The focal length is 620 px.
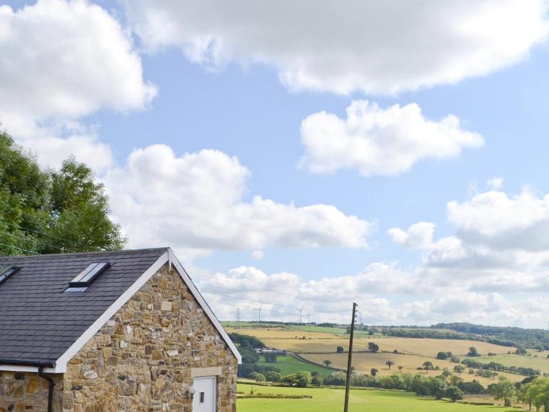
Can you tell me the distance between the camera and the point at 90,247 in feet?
115

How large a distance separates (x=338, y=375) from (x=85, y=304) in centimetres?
4250

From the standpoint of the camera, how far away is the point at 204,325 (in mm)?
16159

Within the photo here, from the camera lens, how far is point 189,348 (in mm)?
15481

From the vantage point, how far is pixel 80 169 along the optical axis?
40931 mm

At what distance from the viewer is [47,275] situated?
15995 millimetres

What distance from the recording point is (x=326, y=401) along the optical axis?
3963 cm

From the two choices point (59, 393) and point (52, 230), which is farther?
point (52, 230)

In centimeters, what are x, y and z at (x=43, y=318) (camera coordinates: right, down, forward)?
(-509, 248, 1368)

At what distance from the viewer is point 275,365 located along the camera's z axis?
5763 cm

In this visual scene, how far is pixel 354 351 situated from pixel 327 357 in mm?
4554

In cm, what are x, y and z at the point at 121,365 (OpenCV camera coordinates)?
(-327, 341, 1322)

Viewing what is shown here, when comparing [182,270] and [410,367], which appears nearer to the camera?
[182,270]

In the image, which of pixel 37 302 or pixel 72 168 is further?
pixel 72 168

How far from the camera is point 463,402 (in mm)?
43501

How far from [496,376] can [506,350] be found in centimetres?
2359

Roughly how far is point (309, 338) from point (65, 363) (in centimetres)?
6297

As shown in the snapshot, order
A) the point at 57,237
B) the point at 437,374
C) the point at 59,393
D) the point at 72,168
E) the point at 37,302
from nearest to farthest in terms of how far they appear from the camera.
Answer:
the point at 59,393, the point at 37,302, the point at 57,237, the point at 72,168, the point at 437,374

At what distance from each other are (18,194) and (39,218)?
73.6 inches

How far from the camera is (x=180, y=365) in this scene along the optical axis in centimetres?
1506

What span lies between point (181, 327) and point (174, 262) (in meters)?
1.62

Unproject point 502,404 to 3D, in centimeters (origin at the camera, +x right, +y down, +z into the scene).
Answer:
(1507, 1311, 4084)

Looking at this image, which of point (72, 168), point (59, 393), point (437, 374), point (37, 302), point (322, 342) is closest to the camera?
point (59, 393)
